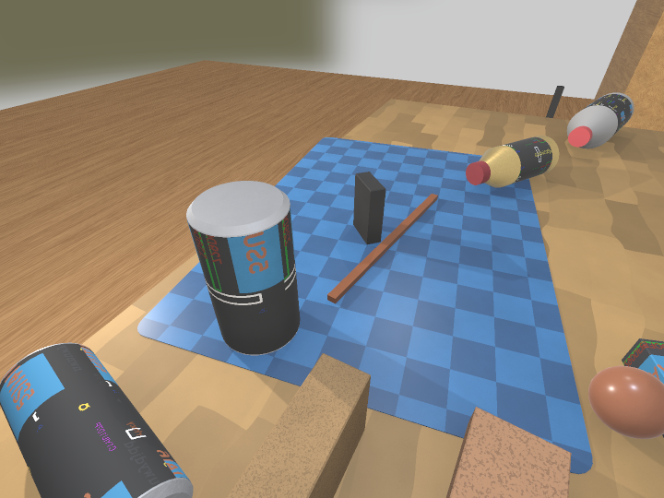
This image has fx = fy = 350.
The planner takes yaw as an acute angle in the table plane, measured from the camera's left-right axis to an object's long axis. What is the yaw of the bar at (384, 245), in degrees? 54
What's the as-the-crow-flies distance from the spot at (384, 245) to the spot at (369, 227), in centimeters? 2.6
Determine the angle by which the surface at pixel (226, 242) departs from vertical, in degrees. 0
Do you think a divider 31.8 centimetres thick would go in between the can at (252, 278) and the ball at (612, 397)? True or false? false
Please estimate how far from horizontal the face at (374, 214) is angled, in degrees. 90
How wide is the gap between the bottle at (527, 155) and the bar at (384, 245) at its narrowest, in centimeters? 5.3
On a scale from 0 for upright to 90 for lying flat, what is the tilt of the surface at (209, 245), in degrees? 0
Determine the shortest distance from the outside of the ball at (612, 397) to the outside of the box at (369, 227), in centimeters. 22.0
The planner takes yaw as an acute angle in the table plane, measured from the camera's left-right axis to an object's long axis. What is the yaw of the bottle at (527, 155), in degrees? 28
